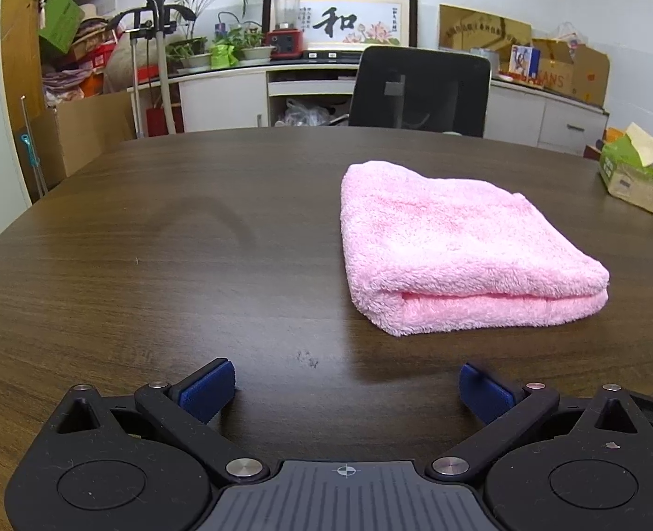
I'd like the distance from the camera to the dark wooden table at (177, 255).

240 millimeters.

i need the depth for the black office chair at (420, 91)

994 millimeters.

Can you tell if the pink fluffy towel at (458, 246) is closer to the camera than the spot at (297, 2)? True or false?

True.

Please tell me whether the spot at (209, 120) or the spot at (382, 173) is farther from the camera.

The spot at (209, 120).

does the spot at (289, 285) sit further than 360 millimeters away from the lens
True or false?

False.

